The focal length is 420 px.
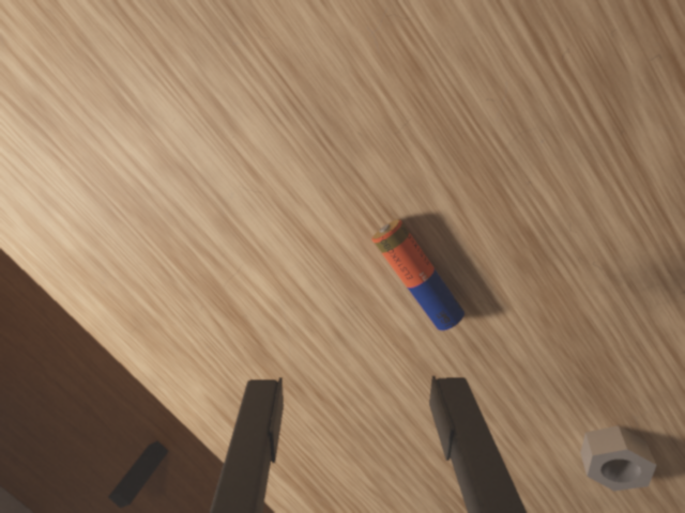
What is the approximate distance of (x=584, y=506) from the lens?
0.285 meters

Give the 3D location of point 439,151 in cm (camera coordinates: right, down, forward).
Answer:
(4.7, -5.2, 20.3)

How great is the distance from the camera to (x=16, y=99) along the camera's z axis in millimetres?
255

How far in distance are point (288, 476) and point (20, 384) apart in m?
2.035

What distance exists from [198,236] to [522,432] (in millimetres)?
245

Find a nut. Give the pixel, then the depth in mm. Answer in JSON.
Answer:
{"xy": [613, 448], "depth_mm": 239}

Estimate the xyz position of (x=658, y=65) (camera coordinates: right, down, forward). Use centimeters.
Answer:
(12.7, -7.6, 16.6)

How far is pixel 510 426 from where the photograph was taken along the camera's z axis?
0.271 m

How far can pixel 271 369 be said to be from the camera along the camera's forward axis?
0.999ft

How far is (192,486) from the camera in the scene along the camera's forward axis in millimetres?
1841

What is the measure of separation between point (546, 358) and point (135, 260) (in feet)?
0.897

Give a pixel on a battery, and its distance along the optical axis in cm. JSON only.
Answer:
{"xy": [419, 275], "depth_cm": 21.7}

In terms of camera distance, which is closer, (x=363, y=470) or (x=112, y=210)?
(x=112, y=210)

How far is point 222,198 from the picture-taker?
0.815 feet

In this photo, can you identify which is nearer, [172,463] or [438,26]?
[438,26]

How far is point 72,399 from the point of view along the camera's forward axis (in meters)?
1.769

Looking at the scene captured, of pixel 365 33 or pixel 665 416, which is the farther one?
pixel 665 416

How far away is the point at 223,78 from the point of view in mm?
215

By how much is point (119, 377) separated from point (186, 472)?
540mm
